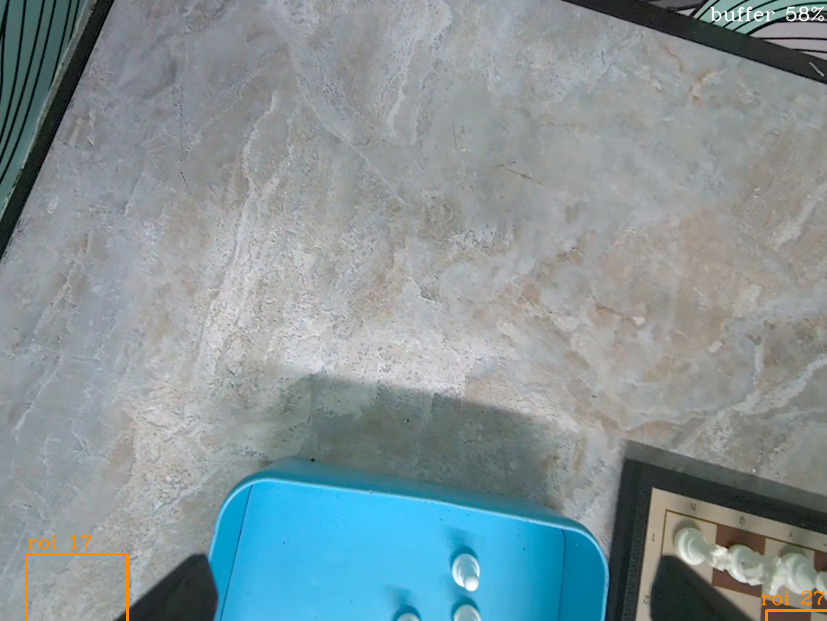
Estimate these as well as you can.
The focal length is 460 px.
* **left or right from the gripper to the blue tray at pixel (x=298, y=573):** left
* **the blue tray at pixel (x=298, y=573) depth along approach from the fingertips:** 10.5 centimetres
